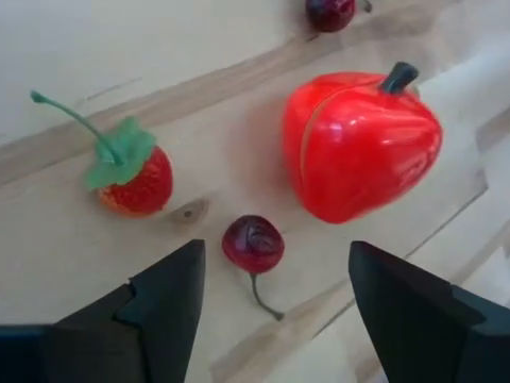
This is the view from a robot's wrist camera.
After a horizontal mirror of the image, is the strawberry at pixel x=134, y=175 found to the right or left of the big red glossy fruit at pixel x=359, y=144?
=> right
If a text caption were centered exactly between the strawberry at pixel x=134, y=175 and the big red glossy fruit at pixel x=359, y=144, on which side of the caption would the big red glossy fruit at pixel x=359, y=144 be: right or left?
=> right
